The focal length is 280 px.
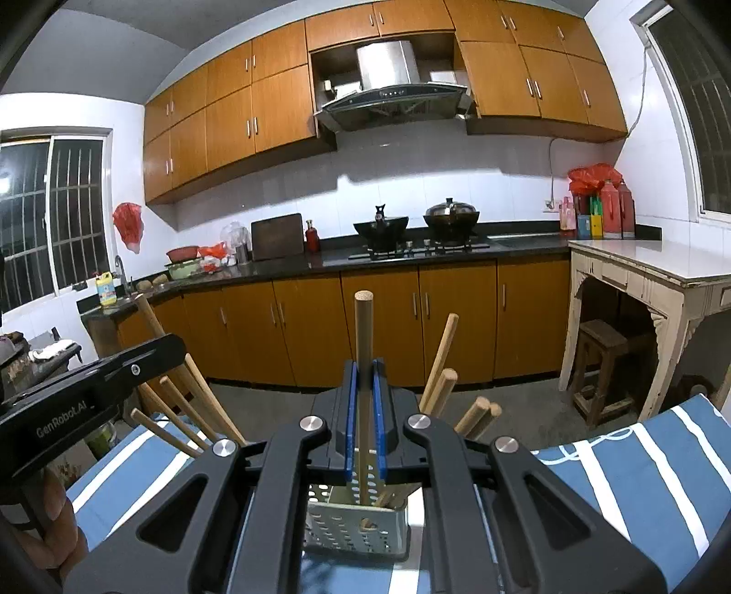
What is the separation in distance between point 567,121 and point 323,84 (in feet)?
5.118

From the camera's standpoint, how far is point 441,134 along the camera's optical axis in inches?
61.94

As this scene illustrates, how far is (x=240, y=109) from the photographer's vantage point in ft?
4.585

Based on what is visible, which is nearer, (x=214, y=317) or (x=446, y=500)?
(x=446, y=500)

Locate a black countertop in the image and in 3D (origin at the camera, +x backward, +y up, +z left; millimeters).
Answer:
(324, 263), at (-1444, 169, 211)

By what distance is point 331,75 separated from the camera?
154.5 centimetres

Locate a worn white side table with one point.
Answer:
(654, 269)

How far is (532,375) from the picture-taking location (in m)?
1.369

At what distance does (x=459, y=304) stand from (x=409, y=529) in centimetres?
115.3

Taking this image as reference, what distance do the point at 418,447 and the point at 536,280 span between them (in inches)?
54.41

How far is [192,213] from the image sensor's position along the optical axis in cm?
207.8

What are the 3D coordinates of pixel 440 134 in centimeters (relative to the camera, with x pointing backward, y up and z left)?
(-157.4, 105.9, -49.0)

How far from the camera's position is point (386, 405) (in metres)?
0.089

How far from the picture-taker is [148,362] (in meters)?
0.109

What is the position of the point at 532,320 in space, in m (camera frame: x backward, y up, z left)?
(-1.244, -0.119, -0.846)

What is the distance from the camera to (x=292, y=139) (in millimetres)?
1410

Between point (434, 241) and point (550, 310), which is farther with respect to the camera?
point (434, 241)

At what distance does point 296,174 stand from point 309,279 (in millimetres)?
915

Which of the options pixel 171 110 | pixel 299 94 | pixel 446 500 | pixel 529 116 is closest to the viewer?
pixel 446 500
